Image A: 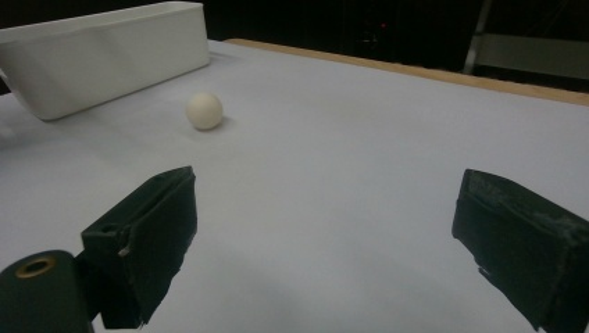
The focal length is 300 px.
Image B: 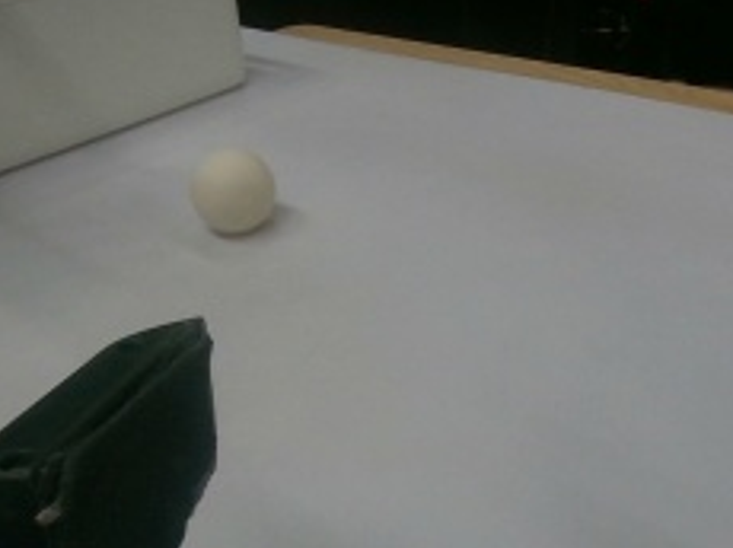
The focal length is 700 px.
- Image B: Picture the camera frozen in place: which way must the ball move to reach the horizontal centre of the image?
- Right
